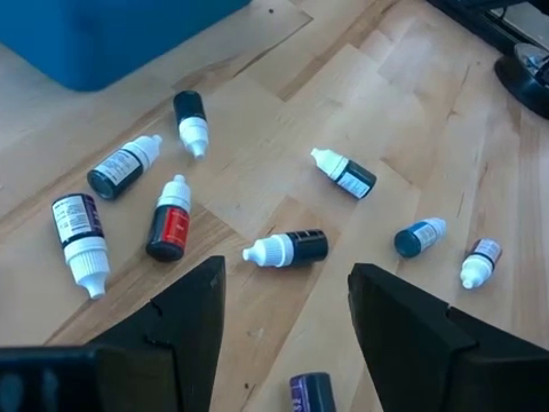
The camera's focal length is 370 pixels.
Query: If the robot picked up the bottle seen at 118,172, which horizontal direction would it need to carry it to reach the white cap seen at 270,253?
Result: Right
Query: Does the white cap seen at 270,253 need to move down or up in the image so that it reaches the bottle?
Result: Up
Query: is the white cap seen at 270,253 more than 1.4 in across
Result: No
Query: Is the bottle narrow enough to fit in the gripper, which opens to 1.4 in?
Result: Yes
